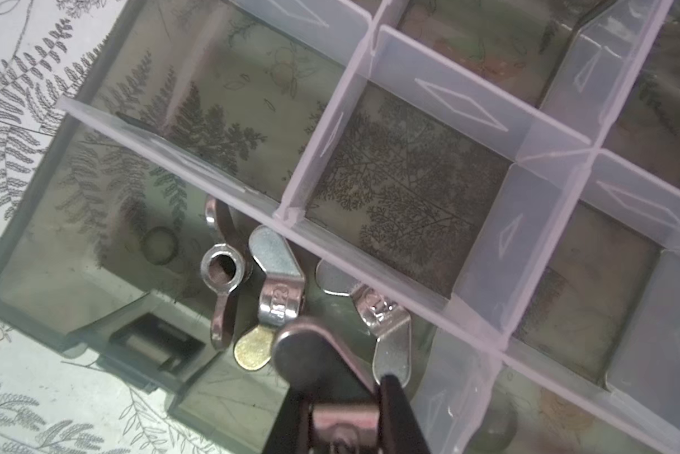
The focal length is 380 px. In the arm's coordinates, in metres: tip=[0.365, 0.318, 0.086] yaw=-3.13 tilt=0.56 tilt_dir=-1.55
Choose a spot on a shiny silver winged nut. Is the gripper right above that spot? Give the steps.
Shiny silver winged nut: at (311, 346)
Spot straight below the gripper: (342, 401)
Offset right in the picture ≈ -0.008 m
Offset up in the picture ≈ 0.014 m
Picture right, in the arm's axes = (cos(yaw), sin(yaw)) = (cos(-3.13), sin(-3.13)) = (-1.000, -0.012)
Picture up, in the arm's axes = (-sin(yaw), cos(yaw)) = (0.012, -1.000)
Move = offset right * picture right + offset up * picture up = -0.008 * (-1.000, -0.012) + 0.014 * (0.012, -1.000) = (0.008, -0.014) m
New position = tip + move = (0.365, 0.318) + (0.008, -0.014) = (0.373, 0.304) m
Length of the move = sqrt(0.008^2 + (-0.014)^2) = 0.016 m
Lined up (within 0.02 m)? 0.016 < 0.02, so yes
